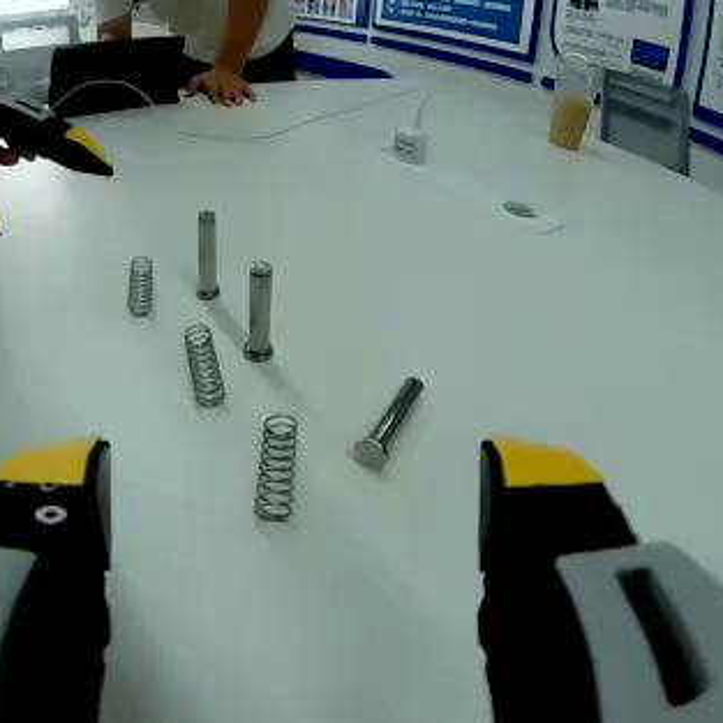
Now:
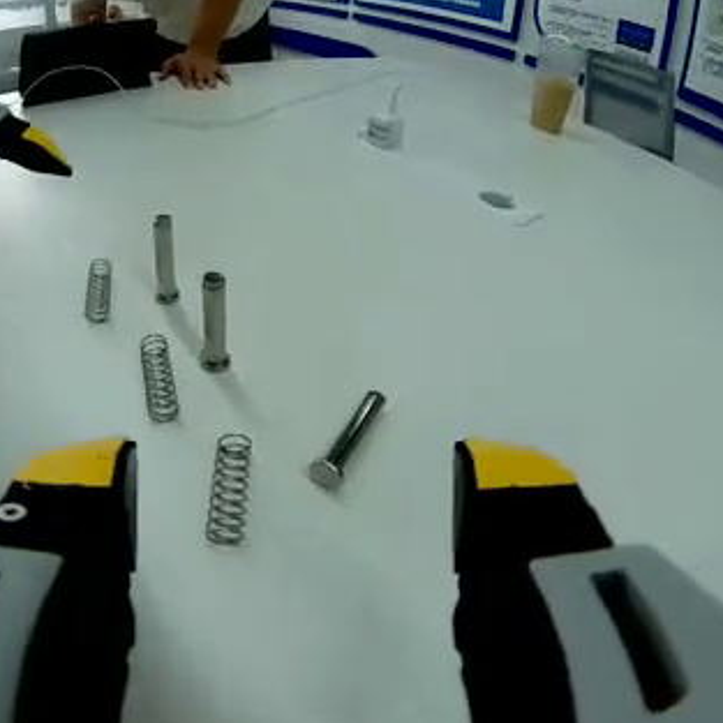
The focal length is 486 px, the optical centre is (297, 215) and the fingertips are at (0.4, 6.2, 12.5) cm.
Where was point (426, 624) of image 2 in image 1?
[450, 619]
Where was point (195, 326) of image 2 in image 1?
[238, 319]
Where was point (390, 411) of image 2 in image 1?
[426, 397]
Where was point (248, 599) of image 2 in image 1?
[291, 577]
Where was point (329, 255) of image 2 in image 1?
[361, 257]
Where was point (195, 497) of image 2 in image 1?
[243, 476]
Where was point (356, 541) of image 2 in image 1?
[395, 521]
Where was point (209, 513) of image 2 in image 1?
[257, 491]
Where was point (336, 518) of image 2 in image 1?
[377, 497]
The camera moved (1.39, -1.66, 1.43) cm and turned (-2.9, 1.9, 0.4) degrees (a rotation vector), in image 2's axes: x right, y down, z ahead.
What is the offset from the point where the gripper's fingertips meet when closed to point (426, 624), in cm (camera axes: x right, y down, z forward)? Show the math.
In image 1: (450, 619)
Lens distortion: too large to triangulate
Estimated depth: about 13.3 cm
Right of the camera: about 5.0 cm
Down from the camera: about 15.8 cm
From the fingertips = (right, down, depth) - fingertips = (5.0, 15.8, 13.3) - (0.4, 6.2, 12.5) = (4.6, 9.6, 0.8) cm
Between the fingers? no
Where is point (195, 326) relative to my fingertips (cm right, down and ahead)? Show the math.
In image 1: (238, 319)
Lens distortion: small
With the camera's turn undone = (238, 319) rotated by (2.9, -1.9, -0.4) degrees = (223, 294)
Parallax in y = 294 - 326 = -32 px
Pixels from centre = 294 - 215 = 79 px
Depth = (focal length * move down - pixels from centre * move ahead) / parallax = (486 * (-1.66) - 79 * 1.43) / (-32) = (-806.76 - 112.97) / (-32) = -919.73 / (-32) = 28.7 cm
Right of the camera: about -6.3 cm
Down from the camera: about 6.8 cm
From the fingertips = (right, down, depth) - fingertips = (-6.3, 6.8, 28.7) - (0.4, 6.2, 12.5) = (-6.7, 0.6, 16.2) cm
Between the fingers? no
